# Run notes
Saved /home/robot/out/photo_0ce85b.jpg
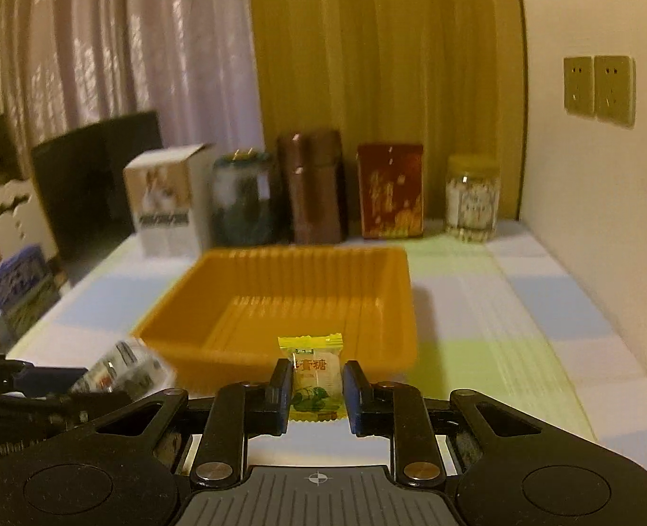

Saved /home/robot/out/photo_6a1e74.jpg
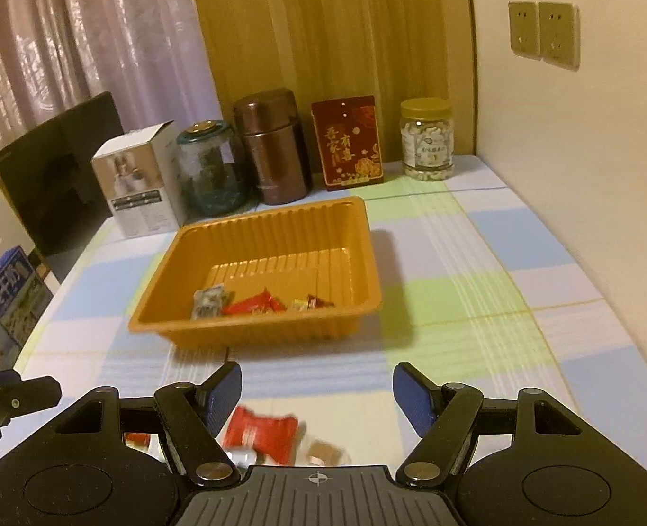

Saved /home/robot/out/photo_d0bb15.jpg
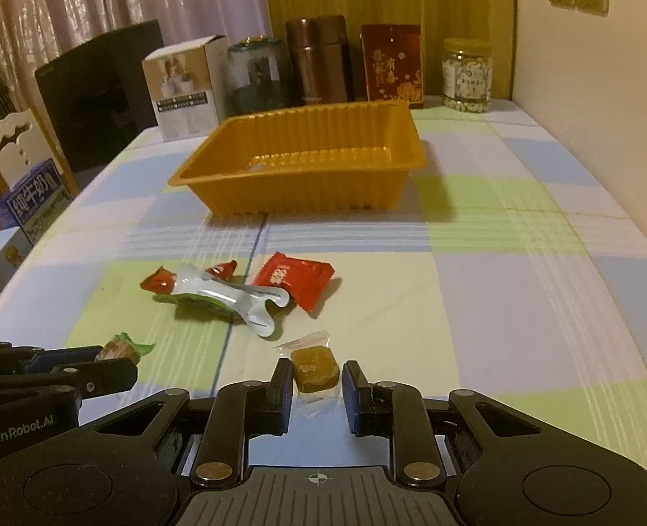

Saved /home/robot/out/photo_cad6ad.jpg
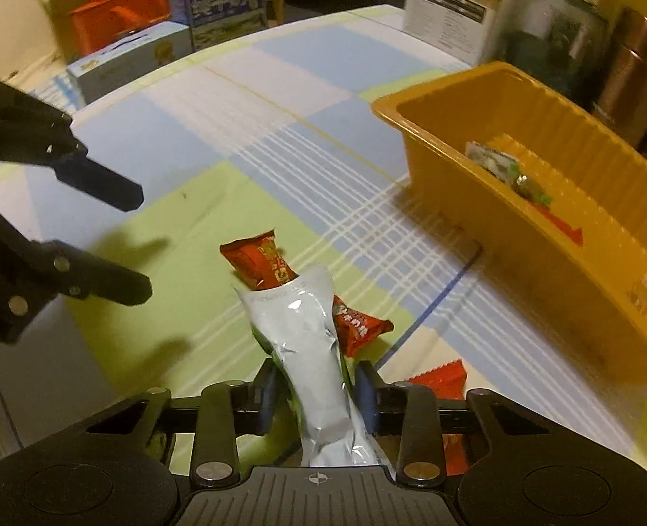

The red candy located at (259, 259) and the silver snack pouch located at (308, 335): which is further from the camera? The red candy
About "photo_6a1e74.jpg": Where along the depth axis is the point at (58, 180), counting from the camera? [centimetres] About 72.2 cm
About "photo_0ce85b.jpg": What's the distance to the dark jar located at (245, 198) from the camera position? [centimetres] About 57.4 cm
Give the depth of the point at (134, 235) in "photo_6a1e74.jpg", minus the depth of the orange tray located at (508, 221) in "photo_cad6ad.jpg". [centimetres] 45.3 cm
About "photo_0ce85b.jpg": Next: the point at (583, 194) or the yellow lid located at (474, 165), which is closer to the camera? The point at (583, 194)
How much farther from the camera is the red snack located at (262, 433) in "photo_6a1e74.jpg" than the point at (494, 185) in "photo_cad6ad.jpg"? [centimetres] 11.6 cm
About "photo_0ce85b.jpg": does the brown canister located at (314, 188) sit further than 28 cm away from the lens Yes
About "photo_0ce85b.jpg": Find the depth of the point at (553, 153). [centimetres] About 49.2 cm
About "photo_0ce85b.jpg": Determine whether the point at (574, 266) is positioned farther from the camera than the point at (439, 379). Yes
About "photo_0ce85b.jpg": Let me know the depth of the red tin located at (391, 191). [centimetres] About 56.4 cm
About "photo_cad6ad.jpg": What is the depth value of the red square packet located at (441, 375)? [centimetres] About 15.4 cm
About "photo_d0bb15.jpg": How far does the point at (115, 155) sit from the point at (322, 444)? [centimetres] About 99.2 cm
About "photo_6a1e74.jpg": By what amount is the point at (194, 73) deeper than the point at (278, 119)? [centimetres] About 72.2 cm
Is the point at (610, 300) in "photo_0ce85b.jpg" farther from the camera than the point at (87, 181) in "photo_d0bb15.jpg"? No
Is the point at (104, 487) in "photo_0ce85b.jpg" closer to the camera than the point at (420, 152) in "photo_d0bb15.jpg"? Yes
